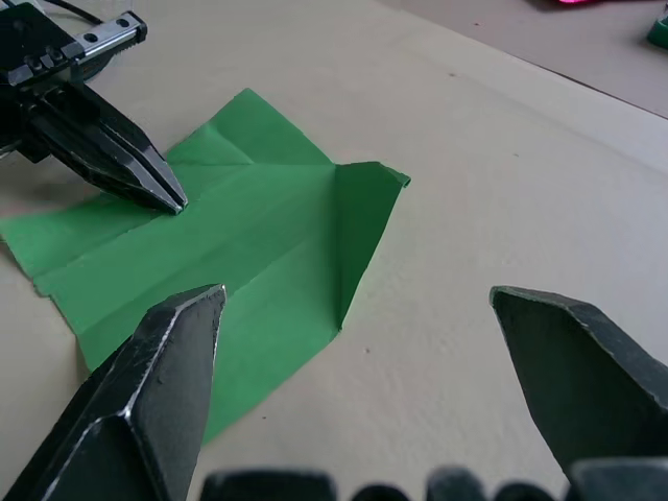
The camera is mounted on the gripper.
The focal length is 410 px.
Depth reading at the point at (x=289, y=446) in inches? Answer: 5.2 in
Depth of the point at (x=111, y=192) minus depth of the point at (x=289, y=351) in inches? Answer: 2.0 in
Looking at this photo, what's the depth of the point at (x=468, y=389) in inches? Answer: 5.4 in
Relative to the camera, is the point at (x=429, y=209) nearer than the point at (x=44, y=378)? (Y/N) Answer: N
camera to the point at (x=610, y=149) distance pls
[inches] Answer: 8.6 in
